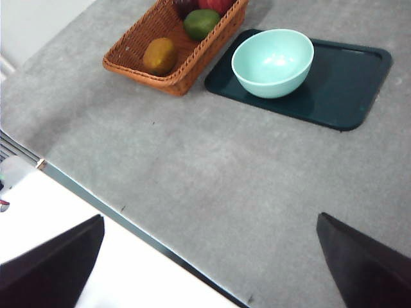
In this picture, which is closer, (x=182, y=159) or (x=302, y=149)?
(x=302, y=149)

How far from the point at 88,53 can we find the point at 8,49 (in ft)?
2.89

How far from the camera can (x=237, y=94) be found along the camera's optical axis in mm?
486

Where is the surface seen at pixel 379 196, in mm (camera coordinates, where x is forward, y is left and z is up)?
(341, -198, -51)

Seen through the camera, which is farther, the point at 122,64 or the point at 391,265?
the point at 122,64

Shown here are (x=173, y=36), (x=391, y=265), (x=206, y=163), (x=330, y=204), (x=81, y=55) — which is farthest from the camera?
(x=81, y=55)

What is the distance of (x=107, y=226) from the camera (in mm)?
421

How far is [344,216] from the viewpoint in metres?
0.34

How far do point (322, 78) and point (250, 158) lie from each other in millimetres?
176

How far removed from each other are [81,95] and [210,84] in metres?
0.28

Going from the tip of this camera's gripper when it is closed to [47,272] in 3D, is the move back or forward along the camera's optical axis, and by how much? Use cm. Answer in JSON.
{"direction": "back", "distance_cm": 3.6}

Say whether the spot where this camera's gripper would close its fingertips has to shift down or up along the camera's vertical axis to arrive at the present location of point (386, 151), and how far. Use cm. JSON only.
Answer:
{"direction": "up", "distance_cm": 3.1}

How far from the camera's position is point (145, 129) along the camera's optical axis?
0.51 meters

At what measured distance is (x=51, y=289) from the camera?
8.9 cm

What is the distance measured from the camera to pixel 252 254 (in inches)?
13.56

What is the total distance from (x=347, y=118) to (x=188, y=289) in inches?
12.09

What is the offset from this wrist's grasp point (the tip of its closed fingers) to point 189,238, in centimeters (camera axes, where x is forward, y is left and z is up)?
(25.3, 2.9, -8.1)

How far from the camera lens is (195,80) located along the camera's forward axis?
0.54m

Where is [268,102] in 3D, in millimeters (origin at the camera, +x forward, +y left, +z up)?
(457, -92, 80)

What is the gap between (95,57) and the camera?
0.67 meters

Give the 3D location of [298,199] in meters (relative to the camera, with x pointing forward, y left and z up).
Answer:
(0.365, -0.110, -0.059)

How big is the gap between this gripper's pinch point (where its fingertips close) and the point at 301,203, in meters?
0.27

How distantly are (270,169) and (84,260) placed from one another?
0.32 metres

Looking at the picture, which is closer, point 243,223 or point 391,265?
point 391,265

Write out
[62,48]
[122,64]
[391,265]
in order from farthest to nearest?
[62,48] → [122,64] → [391,265]

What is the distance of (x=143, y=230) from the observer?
0.40 m
